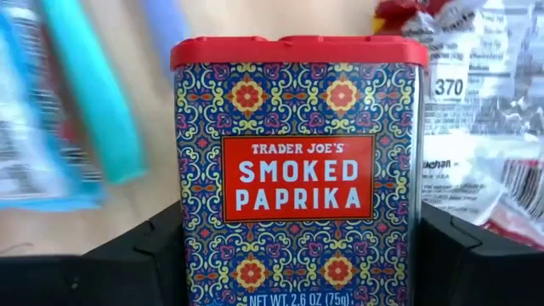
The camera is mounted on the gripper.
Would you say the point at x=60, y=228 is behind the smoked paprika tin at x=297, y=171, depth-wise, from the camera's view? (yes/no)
Yes
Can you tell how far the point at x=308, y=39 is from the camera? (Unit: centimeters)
6.2 cm
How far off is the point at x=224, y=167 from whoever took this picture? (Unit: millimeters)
64 mm
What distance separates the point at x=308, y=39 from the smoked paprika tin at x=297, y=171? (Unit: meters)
0.030 m
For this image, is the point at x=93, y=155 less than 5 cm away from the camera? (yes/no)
No
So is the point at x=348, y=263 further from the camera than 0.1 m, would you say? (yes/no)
No
